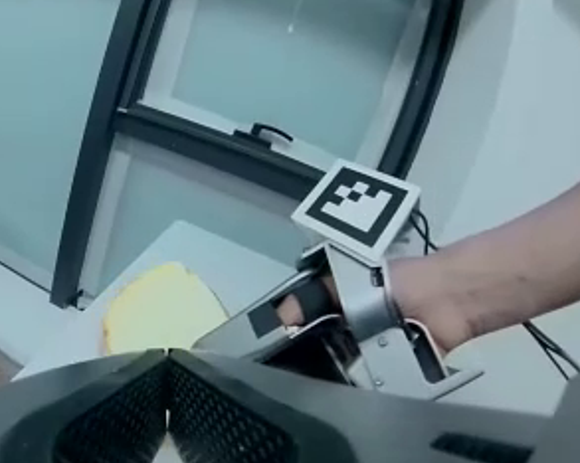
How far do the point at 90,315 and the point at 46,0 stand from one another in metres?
1.13

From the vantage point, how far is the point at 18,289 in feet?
2.78

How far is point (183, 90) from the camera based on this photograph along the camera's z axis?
0.82 m

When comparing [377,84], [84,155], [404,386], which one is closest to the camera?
[404,386]

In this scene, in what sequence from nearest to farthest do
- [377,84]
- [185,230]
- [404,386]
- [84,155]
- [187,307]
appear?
[404,386] → [187,307] → [185,230] → [84,155] → [377,84]

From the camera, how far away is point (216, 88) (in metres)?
0.83

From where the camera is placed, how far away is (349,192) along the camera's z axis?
222 mm

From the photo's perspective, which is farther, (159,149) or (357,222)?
(159,149)

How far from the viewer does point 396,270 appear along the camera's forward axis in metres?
0.20

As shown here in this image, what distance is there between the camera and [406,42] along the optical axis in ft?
2.74

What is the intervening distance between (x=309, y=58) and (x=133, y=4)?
53.6cm

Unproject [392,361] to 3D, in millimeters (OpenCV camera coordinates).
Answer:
(64, 75, 183)

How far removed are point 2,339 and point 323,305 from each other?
1106mm

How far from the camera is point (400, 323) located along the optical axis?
0.19 metres

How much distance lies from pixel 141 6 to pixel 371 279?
898 mm

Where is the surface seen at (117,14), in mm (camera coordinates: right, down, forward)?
(-437, -629, 621)

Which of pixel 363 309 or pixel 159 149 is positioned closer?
pixel 363 309

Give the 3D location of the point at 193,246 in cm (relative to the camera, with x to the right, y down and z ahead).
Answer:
(-17.5, 3.0, 53.8)

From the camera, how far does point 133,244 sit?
0.97 meters

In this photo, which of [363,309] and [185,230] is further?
[185,230]

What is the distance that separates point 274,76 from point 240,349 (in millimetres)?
830

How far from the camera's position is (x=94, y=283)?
98.8 cm

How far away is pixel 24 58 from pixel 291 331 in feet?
4.03
